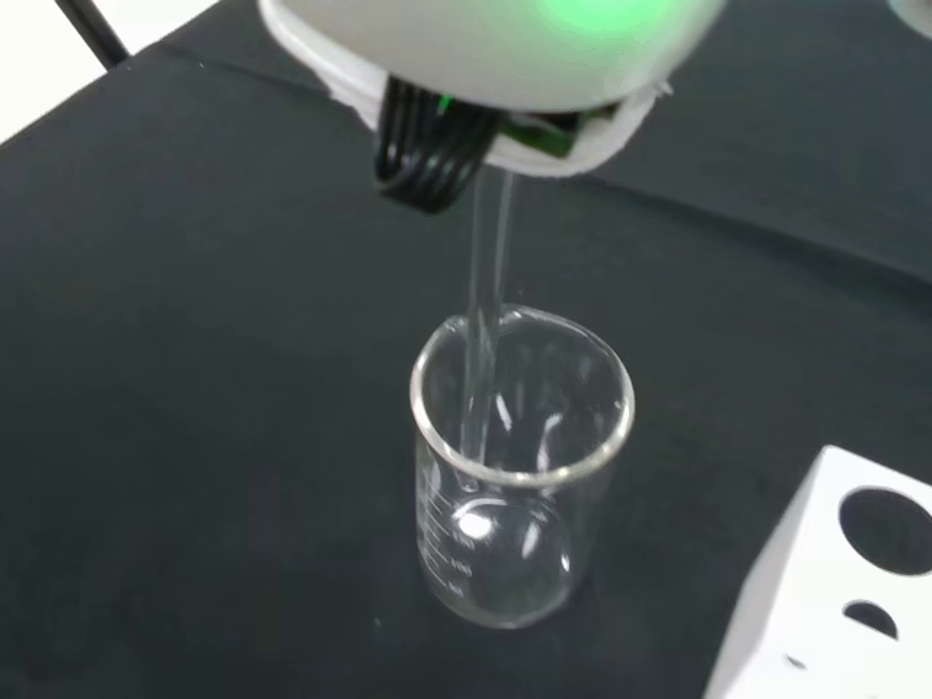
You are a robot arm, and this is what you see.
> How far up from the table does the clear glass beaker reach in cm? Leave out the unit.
9.8
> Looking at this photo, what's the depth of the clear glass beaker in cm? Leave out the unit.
27.6
